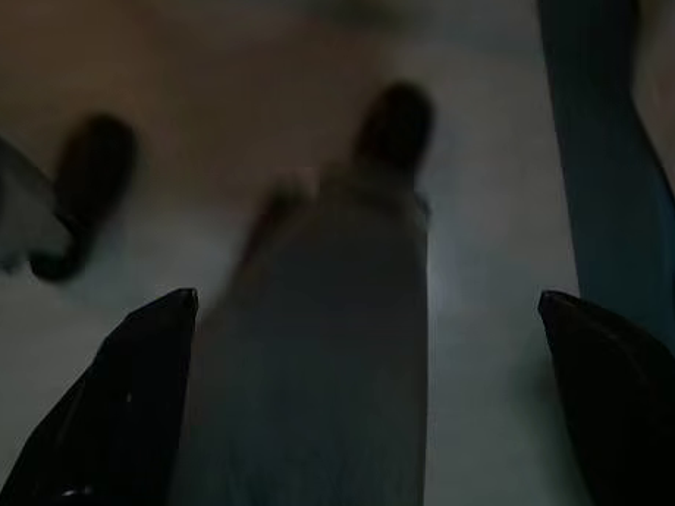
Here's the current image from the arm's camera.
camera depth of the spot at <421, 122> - 23 inches
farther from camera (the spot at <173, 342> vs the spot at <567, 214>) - the spot at <567, 214>
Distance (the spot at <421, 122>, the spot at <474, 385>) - 11 inches
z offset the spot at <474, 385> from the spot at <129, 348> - 21 inches
